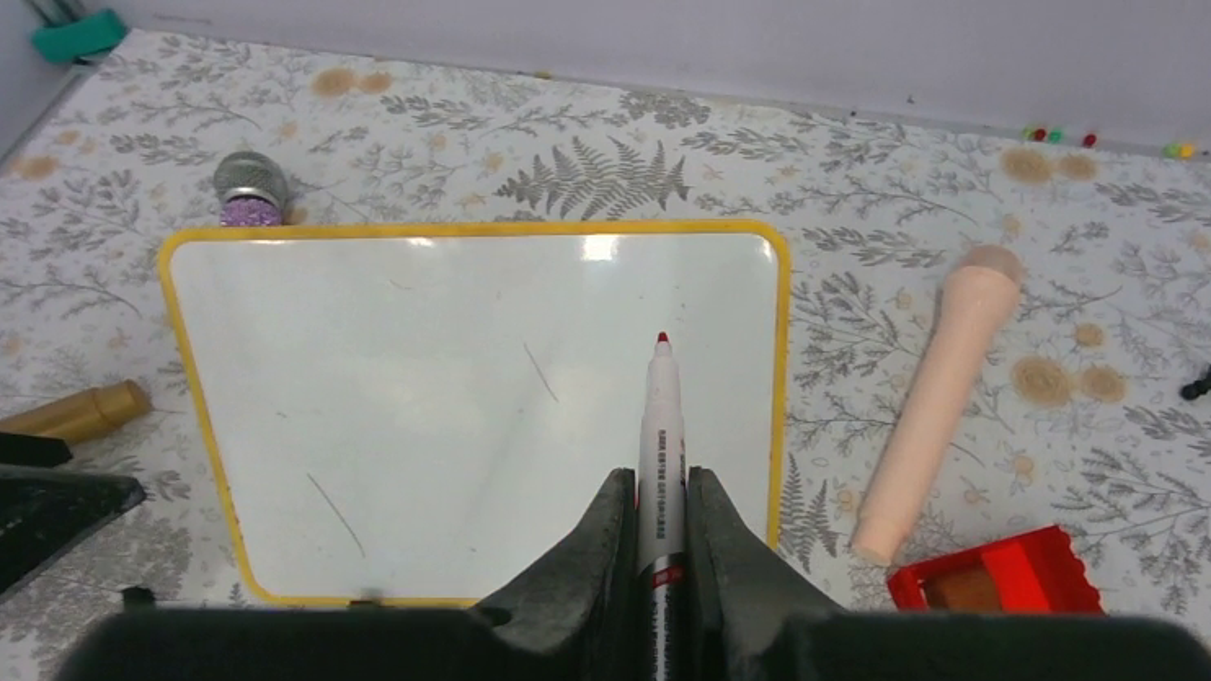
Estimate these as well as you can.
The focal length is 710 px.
(1) The peach cylinder at [939, 400] less wide than 50 mm? (Y/N)
Solution: Y
(2) What is the distance between the camera and the red-tipped white marker at [661, 409]? A rough figure will do.
Solution: ~149 mm
